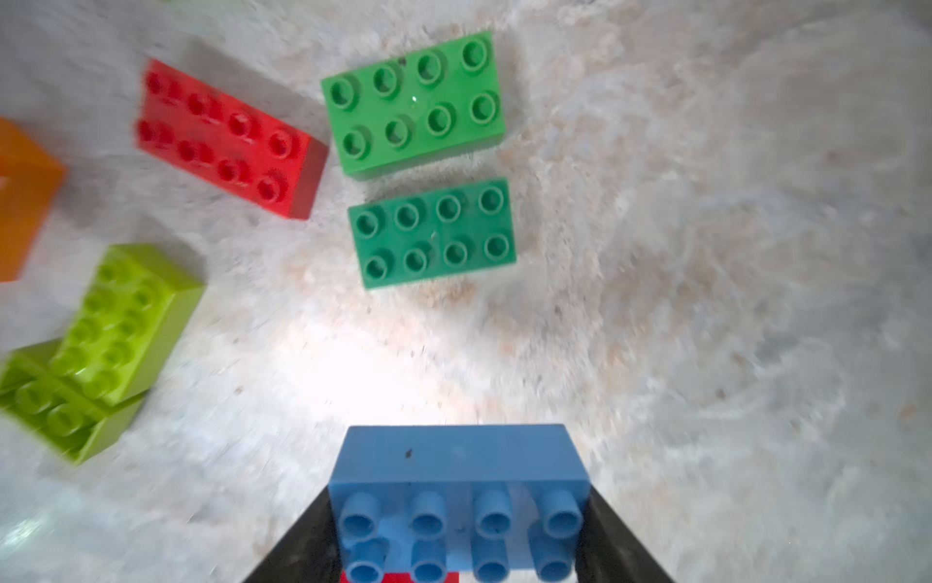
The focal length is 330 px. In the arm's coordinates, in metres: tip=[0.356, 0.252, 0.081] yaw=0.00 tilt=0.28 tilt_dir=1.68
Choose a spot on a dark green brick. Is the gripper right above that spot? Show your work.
Dark green brick: pixel (433, 233)
Spot straight below the gripper: (455, 493)
Gap right in the picture ≈ -0.012 m
Gap up in the picture ≈ 0.070 m
Picture right, in the arm's axes = (cos(yaw), sin(yaw)) = (cos(0.00), sin(0.00)) = (1.000, 0.000)
Picture up, in the arm's axes = (-sin(yaw), cos(yaw)) = (0.000, 1.000)
Move = gap right * picture right + gap up * picture up = -0.012 * (1.000, 0.000) + 0.070 * (0.000, 1.000) = (-0.012, 0.070) m
New position = tip + move = (0.356, 0.252) + (-0.012, 0.070) = (0.344, 0.322) m
Distance to move = sqrt((-0.012)^2 + 0.070^2) = 0.071 m
Lined up (within 0.02 m)? 0.071 >= 0.02, so no
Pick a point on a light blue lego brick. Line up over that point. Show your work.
Light blue lego brick: pixel (455, 500)
Spot straight below the gripper: (455, 493)
Gap right in the picture ≈ 0.000 m
Gap up in the picture ≈ 0.011 m, ignoring height (the point only appears below the landing spot because of the viewpoint)
Picture right, in the arm's axes = (cos(yaw), sin(yaw)) = (cos(0.00), sin(0.00)) = (1.000, 0.000)
Picture up, in the arm's axes = (-sin(yaw), cos(yaw)) = (0.000, 1.000)
Move = gap right * picture right + gap up * picture up = 0.000 * (1.000, 0.000) + 0.011 * (0.000, 1.000) = (0.000, 0.011) m
New position = tip + move = (0.356, 0.252) + (0.000, 0.011) = (0.356, 0.263) m
Distance to move = sqrt(0.000^2 + 0.011^2) = 0.011 m
Lined up already (within 0.02 m)? 0.011 < 0.02, so yes
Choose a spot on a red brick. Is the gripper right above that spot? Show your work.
Red brick: pixel (226, 141)
Spot straight below the gripper: (455, 493)
Gap right in the picture ≈ -0.101 m
Gap up in the picture ≈ 0.106 m
Picture right, in the arm's axes = (cos(yaw), sin(yaw)) = (cos(0.00), sin(0.00)) = (1.000, 0.000)
Picture up, in the arm's axes = (-sin(yaw), cos(yaw)) = (0.000, 1.000)
Move = gap right * picture right + gap up * picture up = -0.101 * (1.000, 0.000) + 0.106 * (0.000, 1.000) = (-0.101, 0.106) m
New position = tip + move = (0.356, 0.252) + (-0.101, 0.106) = (0.255, 0.358) m
Distance to move = sqrt((-0.101)^2 + 0.106^2) = 0.146 m
Lined up (within 0.02 m)? 0.146 >= 0.02, so no
